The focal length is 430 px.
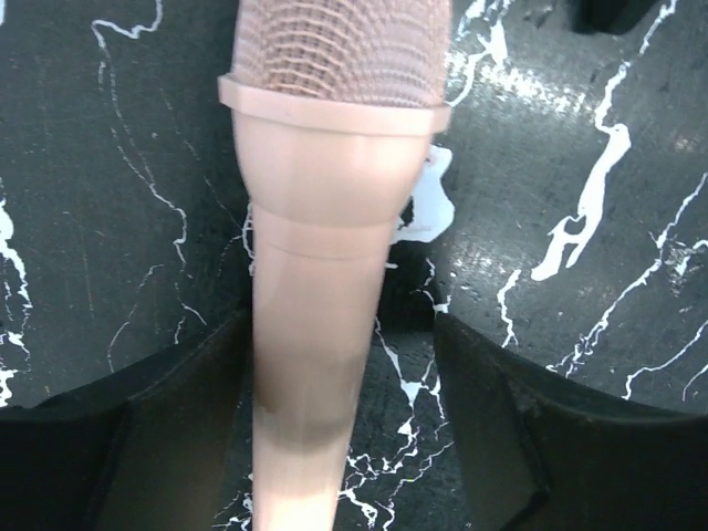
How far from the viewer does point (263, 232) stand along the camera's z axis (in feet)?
0.338

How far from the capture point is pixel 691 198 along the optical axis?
0.439 feet

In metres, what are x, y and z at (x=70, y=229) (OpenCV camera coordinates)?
(-0.087, -0.013, 0.136)

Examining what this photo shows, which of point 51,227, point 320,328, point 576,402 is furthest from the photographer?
point 51,227

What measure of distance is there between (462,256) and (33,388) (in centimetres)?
16.6

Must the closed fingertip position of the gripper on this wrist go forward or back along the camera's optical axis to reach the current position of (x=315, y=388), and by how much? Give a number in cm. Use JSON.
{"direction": "back", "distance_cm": 3.0}

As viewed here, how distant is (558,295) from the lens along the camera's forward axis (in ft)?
0.486

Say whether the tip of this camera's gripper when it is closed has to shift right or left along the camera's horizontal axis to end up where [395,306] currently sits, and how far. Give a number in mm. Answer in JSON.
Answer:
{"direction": "right", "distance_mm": 19}

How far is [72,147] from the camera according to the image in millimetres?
126

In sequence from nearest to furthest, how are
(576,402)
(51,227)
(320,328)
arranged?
1. (576,402)
2. (320,328)
3. (51,227)

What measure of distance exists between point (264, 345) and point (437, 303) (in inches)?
2.45

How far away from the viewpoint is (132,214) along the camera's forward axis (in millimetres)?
134

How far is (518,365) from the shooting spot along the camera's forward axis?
0.095m

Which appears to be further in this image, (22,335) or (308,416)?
(22,335)

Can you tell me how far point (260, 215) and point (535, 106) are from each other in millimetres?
84

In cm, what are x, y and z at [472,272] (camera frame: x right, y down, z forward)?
(4.2, 0.1, 14.4)

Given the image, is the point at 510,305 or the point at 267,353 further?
the point at 510,305

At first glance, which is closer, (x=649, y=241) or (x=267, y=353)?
(x=267, y=353)

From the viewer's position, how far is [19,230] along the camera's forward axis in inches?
5.36

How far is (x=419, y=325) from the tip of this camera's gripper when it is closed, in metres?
0.028

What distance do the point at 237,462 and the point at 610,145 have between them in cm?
17.9

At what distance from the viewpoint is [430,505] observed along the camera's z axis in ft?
0.633

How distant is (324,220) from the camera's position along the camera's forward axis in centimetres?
9.5

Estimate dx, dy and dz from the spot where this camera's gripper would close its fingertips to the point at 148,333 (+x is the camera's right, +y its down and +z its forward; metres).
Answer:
(-0.068, 0.005, 0.003)

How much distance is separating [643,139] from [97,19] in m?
0.156

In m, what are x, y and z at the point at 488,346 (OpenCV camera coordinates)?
(0.036, 0.019, 0.108)

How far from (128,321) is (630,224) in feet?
0.560
